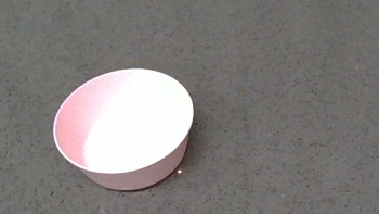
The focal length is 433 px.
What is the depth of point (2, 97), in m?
0.46
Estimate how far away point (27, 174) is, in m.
0.39
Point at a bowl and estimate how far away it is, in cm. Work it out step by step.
Location: (124, 128)
Edge pixels: (57, 111), (187, 143)
Apparent size = √((187 − 57)² + (143 − 111)²) = 134 px
Actual size ≈ 11.9 cm
Distance from the camera = focal length × actual size / apparent size = 433 × 11.9 / 134 = 38.5 cm
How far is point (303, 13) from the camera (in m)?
0.55
